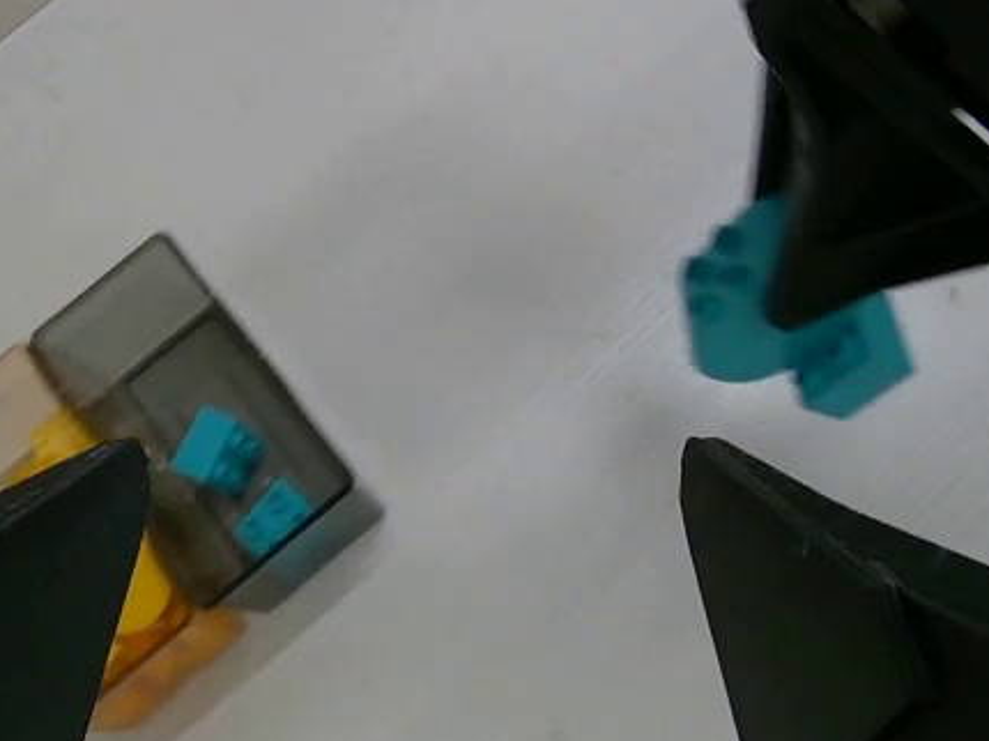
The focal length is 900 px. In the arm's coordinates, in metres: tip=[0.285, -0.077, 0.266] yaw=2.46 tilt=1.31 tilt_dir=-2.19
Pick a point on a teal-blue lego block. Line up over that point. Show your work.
Teal-blue lego block: at (217, 456)
Where the gripper would land: (562, 634)
Gap right in the image ≈ -0.147 m
Gap up in the image ≈ 0.076 m
Image right, in the arm's axes = (cos(yaw), sin(yaw)) = (cos(2.46), sin(2.46)) = (-0.777, 0.630)
Image up, in the arm's axes = (-sin(yaw), cos(yaw)) = (-0.630, -0.777)
Move = gap right × image right + gap up × image up = -0.147 × (-0.777, 0.630) + 0.076 × (-0.630, -0.777) = (0.066, -0.152) m
Target = tip + move = (0.285, -0.077) + (0.066, -0.152) = (0.351, -0.229) m
Distance to move = √(0.066² + (-0.152)²) = 0.166 m
Already lined up (within 0.02 m)? 0.166 ≥ 0.02, so no
